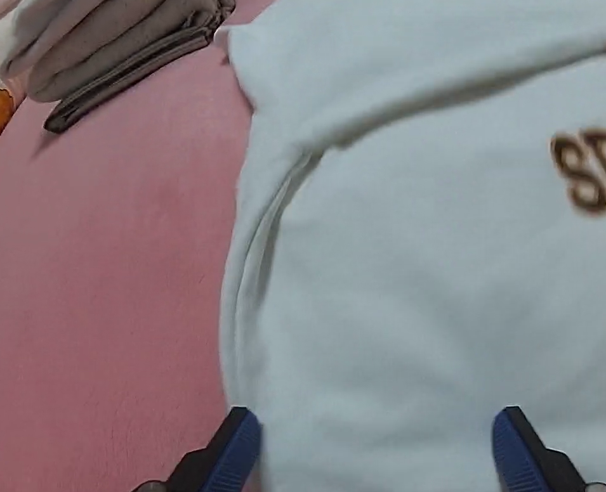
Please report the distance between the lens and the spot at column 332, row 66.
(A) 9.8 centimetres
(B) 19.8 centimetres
(B) 19.8 centimetres
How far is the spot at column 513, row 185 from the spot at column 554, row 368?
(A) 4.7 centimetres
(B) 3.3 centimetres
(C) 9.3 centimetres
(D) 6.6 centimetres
(D) 6.6 centimetres
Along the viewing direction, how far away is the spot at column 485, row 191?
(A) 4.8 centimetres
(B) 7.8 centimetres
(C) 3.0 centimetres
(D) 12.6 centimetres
(D) 12.6 centimetres
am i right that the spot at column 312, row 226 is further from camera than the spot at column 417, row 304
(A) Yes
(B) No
(A) Yes
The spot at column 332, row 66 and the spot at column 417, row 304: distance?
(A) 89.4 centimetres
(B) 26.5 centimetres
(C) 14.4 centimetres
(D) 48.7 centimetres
(C) 14.4 centimetres
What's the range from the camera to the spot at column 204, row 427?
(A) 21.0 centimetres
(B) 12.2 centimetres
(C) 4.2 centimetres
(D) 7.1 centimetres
(B) 12.2 centimetres
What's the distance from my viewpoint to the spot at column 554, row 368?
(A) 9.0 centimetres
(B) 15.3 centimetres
(A) 9.0 centimetres
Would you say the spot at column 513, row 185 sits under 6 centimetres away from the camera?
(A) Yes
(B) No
(B) No
